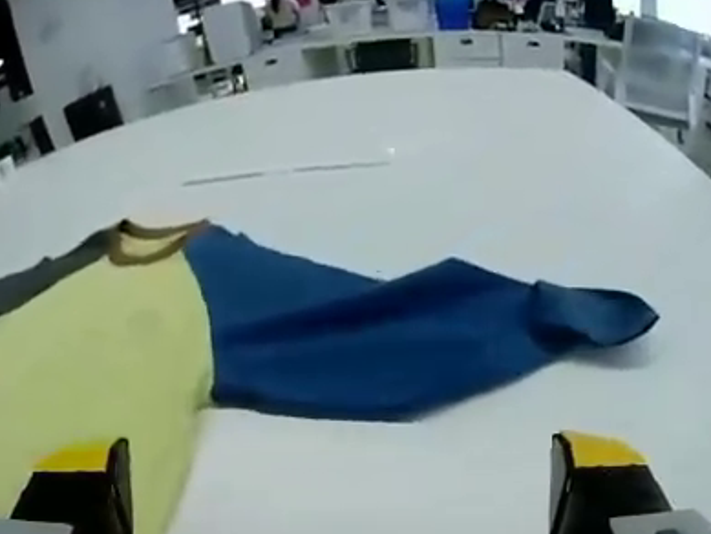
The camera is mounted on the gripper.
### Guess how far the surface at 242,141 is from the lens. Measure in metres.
0.617 metres

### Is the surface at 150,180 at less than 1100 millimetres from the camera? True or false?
true

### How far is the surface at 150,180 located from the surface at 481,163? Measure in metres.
0.500 metres

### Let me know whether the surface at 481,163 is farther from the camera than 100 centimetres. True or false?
false

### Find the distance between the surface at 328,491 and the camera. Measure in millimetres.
164 millimetres

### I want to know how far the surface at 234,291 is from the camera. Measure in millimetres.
290 millimetres

